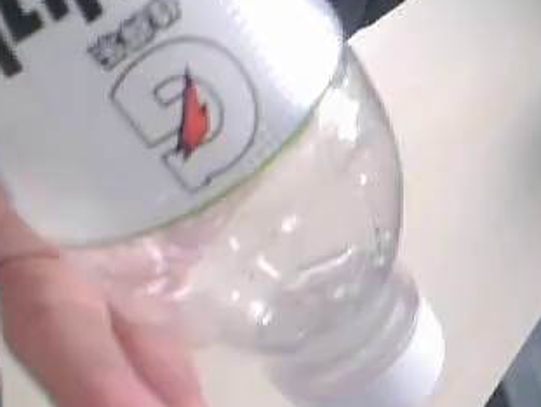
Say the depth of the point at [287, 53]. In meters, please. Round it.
Approximately 0.12 m.

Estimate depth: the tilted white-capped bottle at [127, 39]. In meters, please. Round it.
Its depth is about 0.11 m.

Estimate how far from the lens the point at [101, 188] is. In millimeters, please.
Around 120 mm.

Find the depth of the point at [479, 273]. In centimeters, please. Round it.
Close to 51 cm.

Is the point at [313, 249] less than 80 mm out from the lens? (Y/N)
N

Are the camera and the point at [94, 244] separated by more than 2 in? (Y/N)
Y

